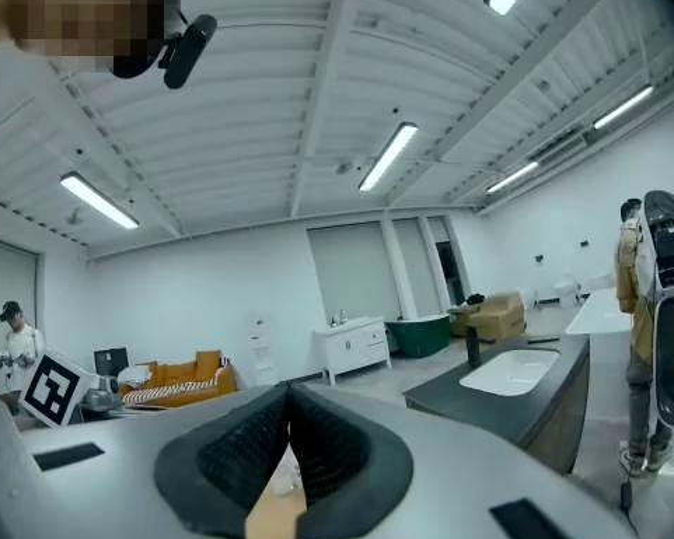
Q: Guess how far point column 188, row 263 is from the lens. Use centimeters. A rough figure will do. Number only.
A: 280
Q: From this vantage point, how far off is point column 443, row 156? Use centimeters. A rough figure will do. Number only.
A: 271
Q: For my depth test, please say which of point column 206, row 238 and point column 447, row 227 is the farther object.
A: point column 447, row 227
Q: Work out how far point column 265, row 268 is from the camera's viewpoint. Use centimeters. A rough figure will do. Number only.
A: 323
